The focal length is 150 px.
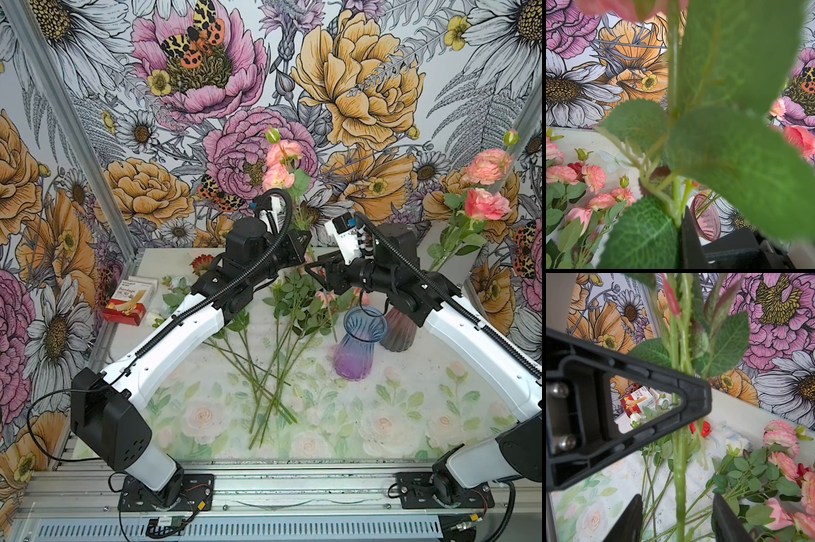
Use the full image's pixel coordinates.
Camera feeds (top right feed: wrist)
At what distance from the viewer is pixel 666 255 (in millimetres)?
61

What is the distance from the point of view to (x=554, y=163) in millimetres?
358

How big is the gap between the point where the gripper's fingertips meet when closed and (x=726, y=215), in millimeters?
690

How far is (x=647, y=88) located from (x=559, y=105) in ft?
0.843

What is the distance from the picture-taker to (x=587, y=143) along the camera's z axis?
1.646ft

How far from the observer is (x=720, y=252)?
12.5cm

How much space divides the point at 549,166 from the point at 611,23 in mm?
334

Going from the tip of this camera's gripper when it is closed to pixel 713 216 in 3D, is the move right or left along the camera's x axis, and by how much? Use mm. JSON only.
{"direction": "right", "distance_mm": 86}

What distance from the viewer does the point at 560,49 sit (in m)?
0.316

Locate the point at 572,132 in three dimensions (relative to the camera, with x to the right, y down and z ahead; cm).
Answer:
(-34.9, -0.6, 48.4)

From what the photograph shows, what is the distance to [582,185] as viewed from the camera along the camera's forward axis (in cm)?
36.8

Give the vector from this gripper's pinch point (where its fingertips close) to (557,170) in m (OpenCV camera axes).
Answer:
(-0.271, 0.027, 0.235)

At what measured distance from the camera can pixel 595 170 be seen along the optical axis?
385mm

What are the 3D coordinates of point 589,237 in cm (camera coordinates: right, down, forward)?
(-20.5, 21.7, 34.3)

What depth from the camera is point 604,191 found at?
1.478ft

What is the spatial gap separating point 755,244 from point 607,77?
1.516 feet

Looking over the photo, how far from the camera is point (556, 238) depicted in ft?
1.074

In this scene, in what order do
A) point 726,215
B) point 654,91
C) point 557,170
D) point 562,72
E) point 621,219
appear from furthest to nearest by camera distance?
point 726,215 → point 654,91 → point 562,72 → point 557,170 → point 621,219

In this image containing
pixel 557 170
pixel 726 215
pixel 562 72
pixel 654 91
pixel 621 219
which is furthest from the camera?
pixel 726 215

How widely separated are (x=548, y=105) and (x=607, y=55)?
21.0cm

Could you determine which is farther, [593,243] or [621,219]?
[593,243]

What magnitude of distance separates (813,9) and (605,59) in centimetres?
70.9

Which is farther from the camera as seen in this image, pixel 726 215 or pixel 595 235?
pixel 726 215

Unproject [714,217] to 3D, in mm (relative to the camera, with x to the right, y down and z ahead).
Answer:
(87, 201, 396)

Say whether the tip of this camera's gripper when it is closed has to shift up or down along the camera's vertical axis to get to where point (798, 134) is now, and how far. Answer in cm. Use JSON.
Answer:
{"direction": "up", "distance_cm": 4.9}

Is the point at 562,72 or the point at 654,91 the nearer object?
the point at 562,72

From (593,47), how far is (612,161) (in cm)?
33.3
